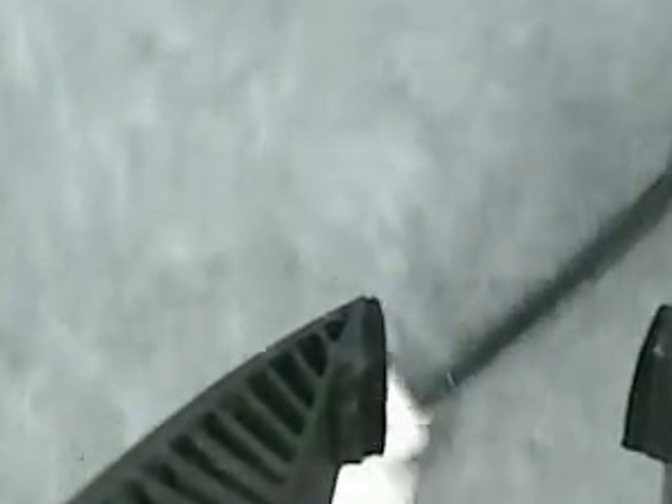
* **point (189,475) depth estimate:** 4.0 in
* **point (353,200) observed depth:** 7.4 in
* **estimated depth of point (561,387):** 7.2 in
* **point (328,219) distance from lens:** 7.5 in
